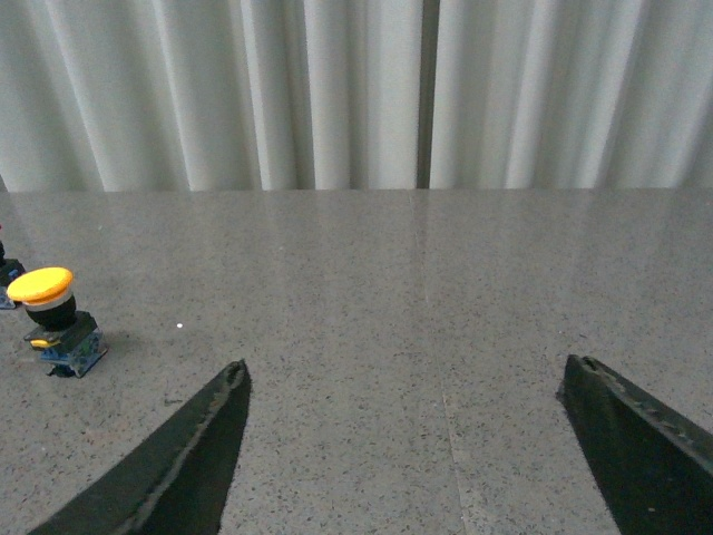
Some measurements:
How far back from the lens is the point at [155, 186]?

roughly 73.0 centimeters

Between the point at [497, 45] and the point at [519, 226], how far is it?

roughly 26.7 centimeters

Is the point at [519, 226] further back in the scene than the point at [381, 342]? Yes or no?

yes

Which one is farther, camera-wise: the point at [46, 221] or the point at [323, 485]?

the point at [46, 221]

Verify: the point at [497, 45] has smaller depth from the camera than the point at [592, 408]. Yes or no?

no

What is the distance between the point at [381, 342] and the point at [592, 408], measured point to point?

roughly 27.8 centimeters

